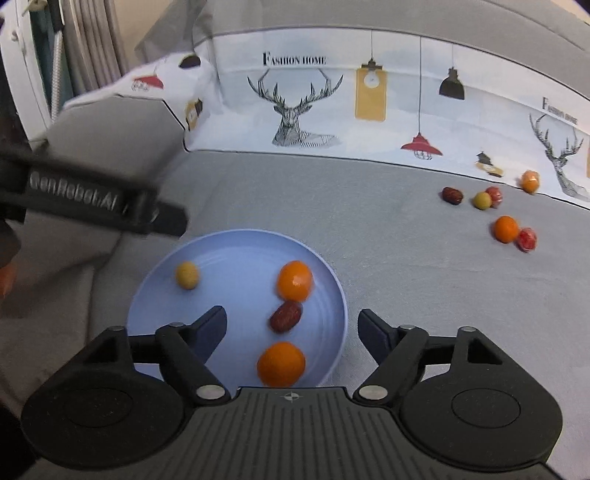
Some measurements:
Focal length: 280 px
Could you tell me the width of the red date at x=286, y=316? About 0.8 in
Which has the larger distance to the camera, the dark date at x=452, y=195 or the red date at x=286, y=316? The dark date
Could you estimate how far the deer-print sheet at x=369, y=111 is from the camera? About 18.7 in
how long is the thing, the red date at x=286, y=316 About 1.3 in
